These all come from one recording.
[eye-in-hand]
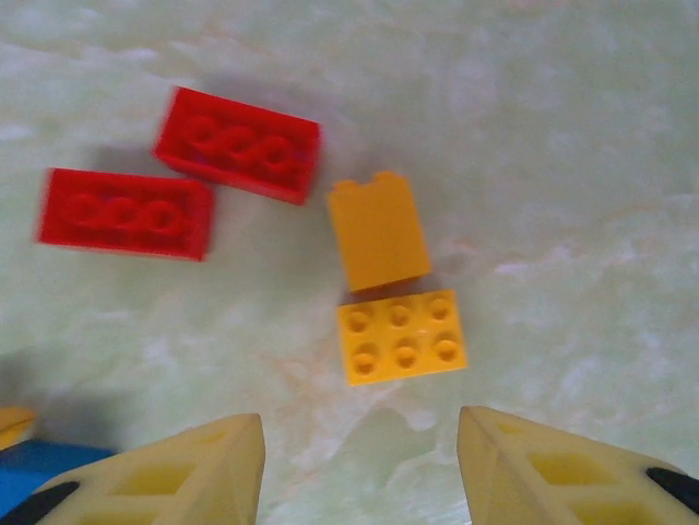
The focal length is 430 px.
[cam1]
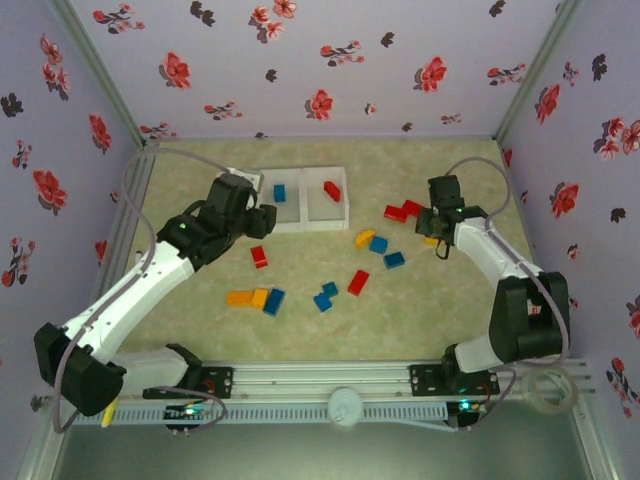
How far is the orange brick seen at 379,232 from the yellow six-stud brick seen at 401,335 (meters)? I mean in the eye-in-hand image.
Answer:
Approx. 0.042 m
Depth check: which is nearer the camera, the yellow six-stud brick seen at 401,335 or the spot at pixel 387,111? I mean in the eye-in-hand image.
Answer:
The yellow six-stud brick seen at 401,335
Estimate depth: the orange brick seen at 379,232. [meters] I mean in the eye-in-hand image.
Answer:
Approx. 0.161 m
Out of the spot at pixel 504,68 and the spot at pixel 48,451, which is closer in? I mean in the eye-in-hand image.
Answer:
The spot at pixel 48,451
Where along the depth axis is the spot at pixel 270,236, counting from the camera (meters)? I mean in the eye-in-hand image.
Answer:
Approx. 0.193 m
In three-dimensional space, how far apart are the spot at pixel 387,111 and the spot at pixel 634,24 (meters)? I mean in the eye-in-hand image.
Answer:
Approx. 0.128 m
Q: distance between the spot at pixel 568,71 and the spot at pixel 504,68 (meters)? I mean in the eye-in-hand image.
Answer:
Approx. 0.031 m
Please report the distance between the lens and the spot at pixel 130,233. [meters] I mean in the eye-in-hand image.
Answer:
Approx. 0.174 m
